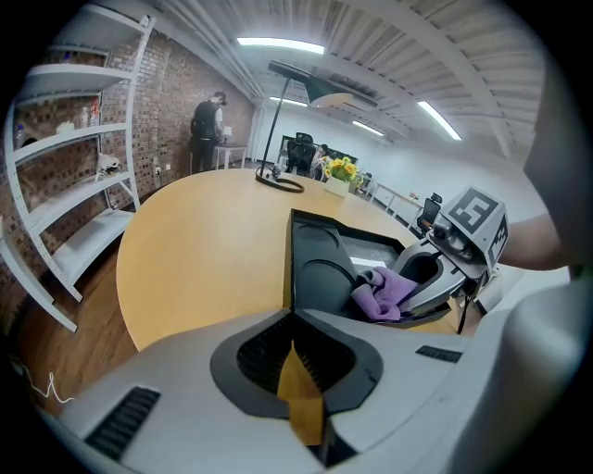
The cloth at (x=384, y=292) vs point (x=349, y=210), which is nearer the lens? the cloth at (x=384, y=292)
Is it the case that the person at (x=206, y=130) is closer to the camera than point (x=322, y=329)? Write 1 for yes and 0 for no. 0
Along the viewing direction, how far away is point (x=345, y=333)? 0.070m
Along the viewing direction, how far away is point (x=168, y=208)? 0.246m
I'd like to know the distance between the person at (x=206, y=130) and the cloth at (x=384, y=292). 2.779m
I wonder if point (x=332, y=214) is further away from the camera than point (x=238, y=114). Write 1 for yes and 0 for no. 0
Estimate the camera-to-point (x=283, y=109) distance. 3.921m
